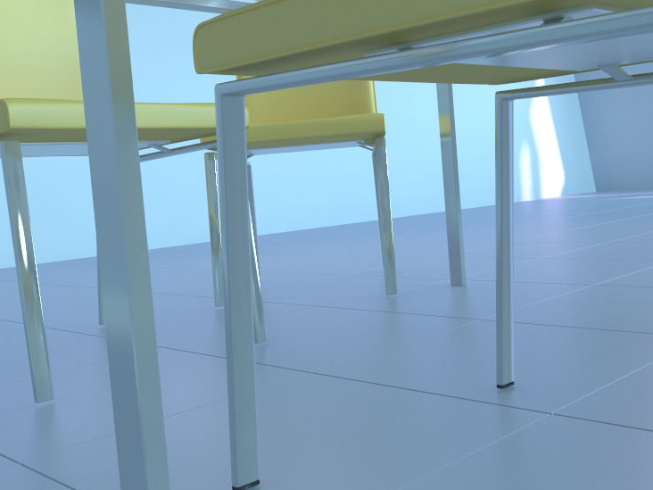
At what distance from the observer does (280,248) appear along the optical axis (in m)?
3.14

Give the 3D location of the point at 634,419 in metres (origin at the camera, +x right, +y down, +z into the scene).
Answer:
(0.29, 0.16, 0.75)

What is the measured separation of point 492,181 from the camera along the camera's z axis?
541 centimetres

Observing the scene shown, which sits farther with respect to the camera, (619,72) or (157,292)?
(157,292)

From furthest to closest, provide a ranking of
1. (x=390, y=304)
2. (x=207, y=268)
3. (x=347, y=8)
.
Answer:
(x=207, y=268), (x=390, y=304), (x=347, y=8)

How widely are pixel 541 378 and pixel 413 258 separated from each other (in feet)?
4.75

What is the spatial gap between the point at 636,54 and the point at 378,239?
2.56 meters

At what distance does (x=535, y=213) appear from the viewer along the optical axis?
4.06 metres

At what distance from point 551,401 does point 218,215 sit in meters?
0.98

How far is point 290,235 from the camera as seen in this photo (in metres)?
3.93

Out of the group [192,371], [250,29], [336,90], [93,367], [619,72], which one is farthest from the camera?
[336,90]

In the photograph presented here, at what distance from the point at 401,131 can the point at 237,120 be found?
4.28 metres

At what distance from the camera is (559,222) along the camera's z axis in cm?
331

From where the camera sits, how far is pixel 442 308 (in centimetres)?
145

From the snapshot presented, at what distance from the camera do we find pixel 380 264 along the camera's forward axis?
7.43ft

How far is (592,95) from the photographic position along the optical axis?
621 cm

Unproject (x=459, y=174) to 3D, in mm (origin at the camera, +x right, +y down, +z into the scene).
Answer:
(877, -464, 5183)

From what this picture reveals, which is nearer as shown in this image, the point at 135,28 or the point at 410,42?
the point at 410,42

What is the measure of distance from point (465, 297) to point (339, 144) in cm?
48

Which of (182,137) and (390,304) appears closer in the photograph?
(182,137)

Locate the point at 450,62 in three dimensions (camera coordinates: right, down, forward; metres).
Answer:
(0.07, -0.11, 0.46)

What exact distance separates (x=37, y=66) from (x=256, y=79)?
3.17 feet

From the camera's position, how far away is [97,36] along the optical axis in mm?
440
